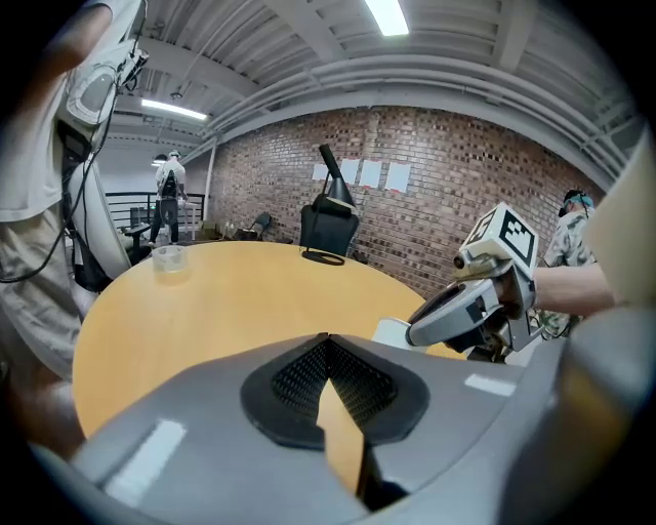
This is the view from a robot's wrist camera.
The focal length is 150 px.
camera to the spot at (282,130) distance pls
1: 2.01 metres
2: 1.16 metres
1: 2.01 metres
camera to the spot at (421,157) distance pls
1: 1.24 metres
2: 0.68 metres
1: 1.24 metres
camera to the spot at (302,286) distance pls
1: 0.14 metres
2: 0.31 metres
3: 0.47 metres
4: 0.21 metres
3: 0.47 metres
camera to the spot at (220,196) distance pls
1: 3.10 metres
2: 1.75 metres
1: 3.10 metres
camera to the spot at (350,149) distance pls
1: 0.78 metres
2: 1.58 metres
2: 1.58 metres
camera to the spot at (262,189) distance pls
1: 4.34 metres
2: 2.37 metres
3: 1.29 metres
2: 2.37 metres
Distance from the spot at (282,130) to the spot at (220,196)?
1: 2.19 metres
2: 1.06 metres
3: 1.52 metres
1: 2.19 metres
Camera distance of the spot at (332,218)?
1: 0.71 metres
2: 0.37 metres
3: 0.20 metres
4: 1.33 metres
4: 1.33 metres
